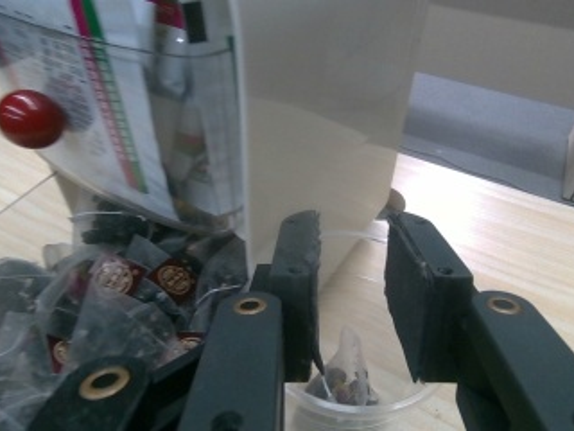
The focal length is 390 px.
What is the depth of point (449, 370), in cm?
7.9
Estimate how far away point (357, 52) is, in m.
0.147
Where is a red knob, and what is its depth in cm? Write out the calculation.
Pixel: (31, 119)
Opposite edges: (31, 90), (31, 148)
Apparent span = 148 - 90 = 58 px
Physical span: about 1.7 cm
Distance = focal length * physical span / apparent span = 390 * 1.7 / 58 = 11.4 cm
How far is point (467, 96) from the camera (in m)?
2.126
